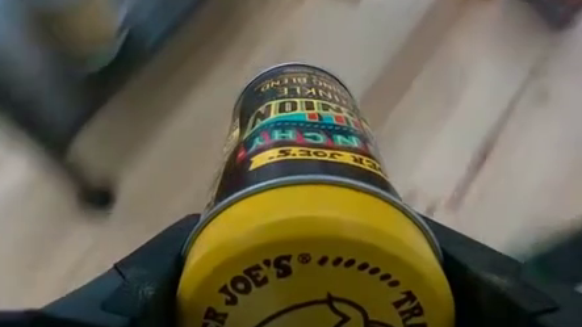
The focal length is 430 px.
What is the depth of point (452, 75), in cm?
39.3
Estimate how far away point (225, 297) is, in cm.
6.8
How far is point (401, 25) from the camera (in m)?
0.411
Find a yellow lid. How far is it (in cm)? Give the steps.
Position in the image: (314, 300)
Opposite edges: (179, 288), (448, 288)
Size in pixels = 448 − 179 = 269 px
Actual size ≈ 4.4 cm
Distance from the camera = focal length × actual size / size in pixels = 430 × 4.4 / 269 = 7.0 cm
